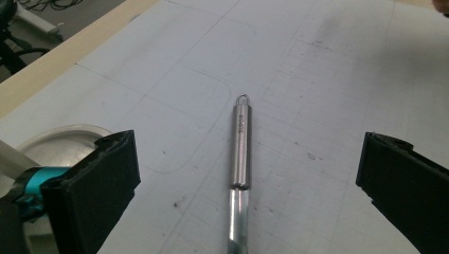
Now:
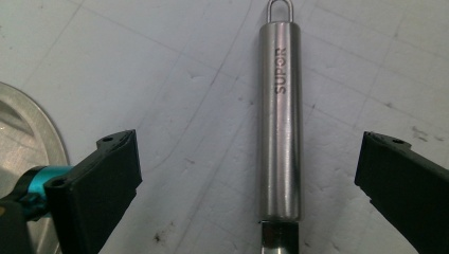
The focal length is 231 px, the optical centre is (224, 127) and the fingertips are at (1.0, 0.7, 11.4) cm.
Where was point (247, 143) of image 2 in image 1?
[225, 159]
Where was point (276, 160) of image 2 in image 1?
[238, 161]
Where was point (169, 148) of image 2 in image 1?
[185, 161]
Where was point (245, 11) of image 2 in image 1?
[227, 100]
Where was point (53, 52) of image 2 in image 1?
[129, 114]
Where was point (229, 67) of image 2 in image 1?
[218, 124]
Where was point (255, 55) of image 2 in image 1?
[231, 119]
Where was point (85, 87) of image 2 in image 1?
[143, 131]
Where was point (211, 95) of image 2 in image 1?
[208, 137]
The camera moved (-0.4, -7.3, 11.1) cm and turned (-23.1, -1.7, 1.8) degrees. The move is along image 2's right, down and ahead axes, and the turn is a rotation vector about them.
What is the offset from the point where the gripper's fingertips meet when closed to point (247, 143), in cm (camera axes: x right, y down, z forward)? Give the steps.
In image 1: (225, 159)
Lens distortion: small
Without the rotation = (225, 159) rotated by (23.1, 1.7, -1.8) degrees = (232, 64)
Parallax in y = 64 − 143 = -79 px
Pixels from centre = 64 − 127 = -63 px
Depth = (focal length × move down − pixels from centre × move ahead) ÷ parallax = (231 × (-7.3) − (-63) × 11.1) ÷ (-79) = (-1686.3 − (-699.3)) ÷ (-79) = -987 ÷ (-79) = 12.5 cm
Right of the camera = (x − centre x) × depth ÷ focal length = (247 − 224) × 12.5 ÷ 231 = 1.2 cm
Down from the camera = (y − centre y) × depth ÷ focal length = (143 − 127) × 12.5 ÷ 231 = 0.9 cm
Offset = (right, down, depth) − fingertips = (1.2, 0.9, 12.5) − (1.0, 0.7, 11.4) = (0.2, 0.2, 1.1) cm
Between the fingers? maybe
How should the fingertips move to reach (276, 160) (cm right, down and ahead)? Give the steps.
In image 1: (238, 161)
Lens distortion: small
Without the rotation = (238, 161) rotated by (23.1, 1.7, -1.8) degrees = (245, 66)
Parallax in y = 66 − 160 = -94 px
Pixels from centre = 66 − 127 = -61 px
Depth = (focal length × move down − pixels from centre × move ahead) ÷ parallax = (231 × (-7.3) − (-61) × 11.1) ÷ (-94) = (-1686.3 − (-677.1)) ÷ (-94) = -1009.2 ÷ (-94) = 10.7 cm
Right of the camera = (x − centre x) × depth ÷ focal length = (276 − 224) × 10.7 ÷ 231 = 2.4 cm
Down from the camera = (y − centre y) × depth ÷ focal length = (160 − 127) × 10.7 ÷ 231 = 1.5 cm
Offset = (right, down, depth) − fingertips = (2.4, 1.5, 10.7) − (1.0, 0.7, 11.4) = (1.4, 0.8, -0.7) cm
Between the fingers? yes
